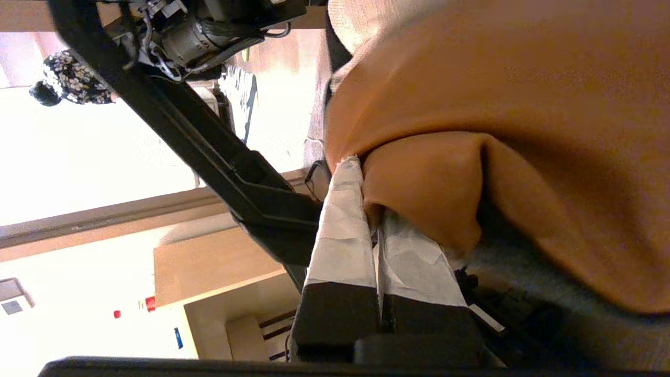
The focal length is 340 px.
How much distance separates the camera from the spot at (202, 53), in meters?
0.371 meters or so.
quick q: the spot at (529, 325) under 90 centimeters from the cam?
yes
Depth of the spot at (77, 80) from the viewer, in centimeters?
Looks like 272.5 centimeters.
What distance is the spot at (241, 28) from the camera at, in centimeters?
32.6 centimeters or so.
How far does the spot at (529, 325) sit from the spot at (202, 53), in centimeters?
Around 61.9 centimeters.
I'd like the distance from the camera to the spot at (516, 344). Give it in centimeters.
The camera is 51.4 centimeters from the spot at (516, 344).
